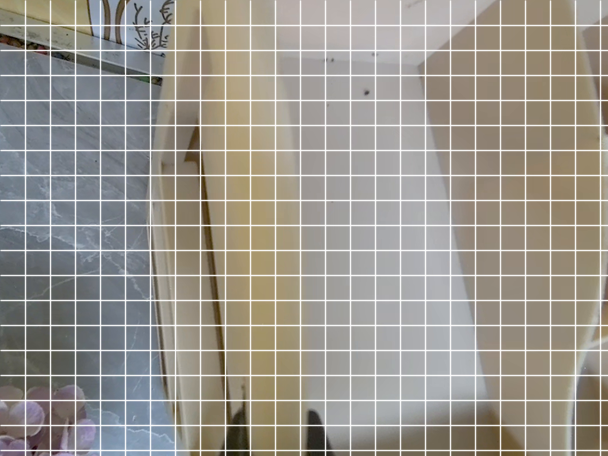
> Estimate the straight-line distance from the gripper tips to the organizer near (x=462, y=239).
roughly 4.7 inches
